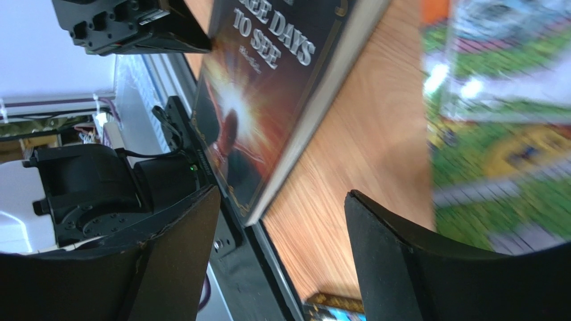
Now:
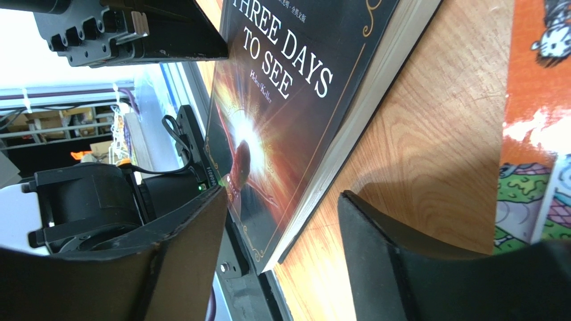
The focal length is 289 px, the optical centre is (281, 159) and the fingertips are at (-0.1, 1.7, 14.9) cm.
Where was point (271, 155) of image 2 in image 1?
[258, 118]
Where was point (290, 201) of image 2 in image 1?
[275, 154]
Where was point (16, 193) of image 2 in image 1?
[17, 167]
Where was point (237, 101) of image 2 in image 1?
[227, 75]
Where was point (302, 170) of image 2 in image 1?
[286, 126]
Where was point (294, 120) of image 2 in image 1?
[280, 86]
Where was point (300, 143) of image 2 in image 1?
[285, 104]
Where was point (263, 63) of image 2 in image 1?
[253, 40]
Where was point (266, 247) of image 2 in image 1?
[252, 200]
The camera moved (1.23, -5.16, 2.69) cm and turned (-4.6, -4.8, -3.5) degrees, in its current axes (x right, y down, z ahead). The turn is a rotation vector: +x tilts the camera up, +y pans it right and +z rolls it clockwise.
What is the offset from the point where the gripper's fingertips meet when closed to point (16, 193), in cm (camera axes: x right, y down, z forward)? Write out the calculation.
Same point in image 1: (17, 167)
Lens distortion: small
Without the rotation = (17, 167) rotated by (4.6, 4.8, 3.5) degrees = (58, 130)
Parallax in y = 130 - 193 = -63 px
Pixels from centre = 130 - 159 = -29 px
Depth = (focal length * move down - pixels from centre * move ahead) / parallax = (289 * (-5.16) - (-29) * 2.69) / (-63) = (-1491.24 - (-78.01)) / (-63) = -1413.23 / (-63) = 22.4 cm
Right of the camera ~ -20.9 cm
Down from the camera ~ 2.7 cm
Offset = (right, down, depth) - fingertips = (-20.9, 2.7, 22.4) - (-0.1, 1.7, 14.9) = (-20.8, 1.0, 7.5) cm
Between the fingers? no
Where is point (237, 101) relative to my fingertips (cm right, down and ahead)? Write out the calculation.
Same point in image 1: (227, 75)
Lens distortion: small
Without the rotation = (227, 75) rotated by (4.6, 4.8, 3.5) degrees = (257, 48)
Parallax in y = 48 - 101 = -53 px
Pixels from centre = 48 - 159 = -111 px
Depth = (focal length * move down - pixels from centre * move ahead) / parallax = (289 * (-5.16) - (-111) * 2.69) / (-53) = (-1491.24 - (-298.59)) / (-53) = -1192.65 / (-53) = 22.5 cm
Right of the camera = (x - centre x) * depth / focal length = (237 - 281) * 22.5 / 289 = -3.4 cm
Down from the camera = (y - centre y) * depth / focal length = (101 - 159) * 22.5 / 289 = -4.5 cm
Offset = (right, down, depth) - fingertips = (-3.4, -4.5, 22.5) - (-0.1, 1.7, 14.9) = (-3.3, -6.2, 7.6) cm
Between the fingers? no
